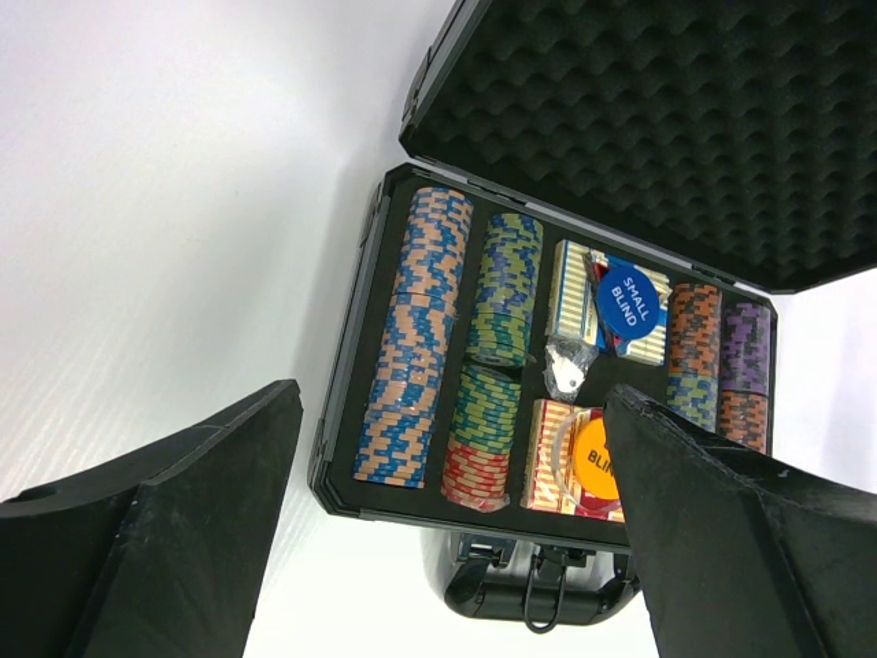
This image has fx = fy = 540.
Q1. How long is a straight line from the fingertips to the blue disc (m)?
A1. 0.232m

